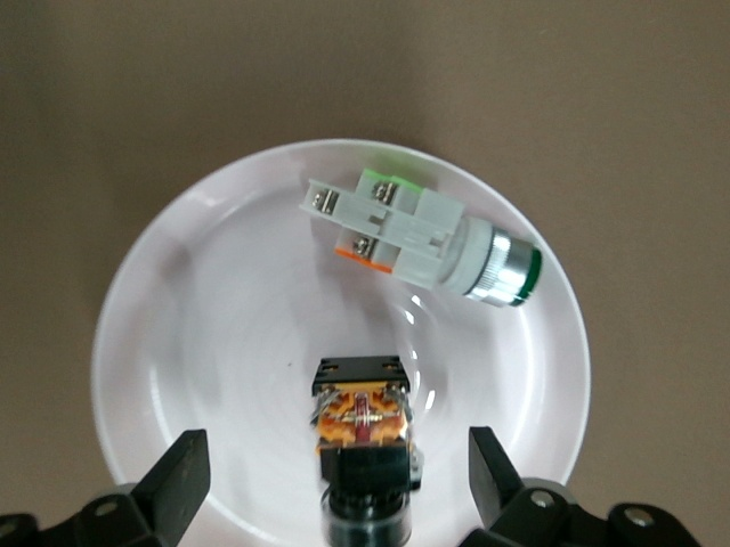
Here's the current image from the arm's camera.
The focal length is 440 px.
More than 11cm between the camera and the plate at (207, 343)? Yep.
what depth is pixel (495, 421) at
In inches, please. Maybe 7.1in.
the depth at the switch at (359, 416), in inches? About 6.1in from the camera.
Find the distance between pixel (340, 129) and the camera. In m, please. 0.170m, roughly.
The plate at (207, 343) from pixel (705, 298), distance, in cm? About 20.4cm apart.
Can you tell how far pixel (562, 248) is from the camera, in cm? 17.7cm.
